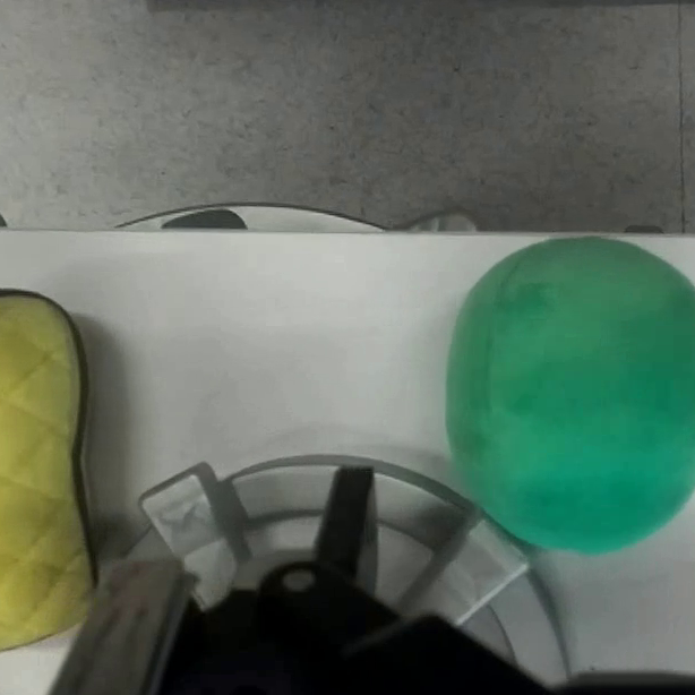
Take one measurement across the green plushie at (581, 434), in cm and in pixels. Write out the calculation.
Actual size: about 8.0 cm
Opposite edges: (575, 549), (592, 238)
Size in pixels = sqrt((592 - 575)^2 + (549 - 238)^2) = 311 px
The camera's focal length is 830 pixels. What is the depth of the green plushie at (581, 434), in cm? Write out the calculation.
Depth = focal length * actual size / size in pixels = 830 * 8.0 / 311 = 21.4 cm
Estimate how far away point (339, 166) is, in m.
0.685
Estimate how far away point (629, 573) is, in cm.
23.2
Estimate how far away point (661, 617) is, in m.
0.232
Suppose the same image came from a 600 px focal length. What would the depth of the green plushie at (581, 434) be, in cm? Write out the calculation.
Depth = focal length * actual size / size in pixels = 600 * 8.0 / 311 = 15.4 cm
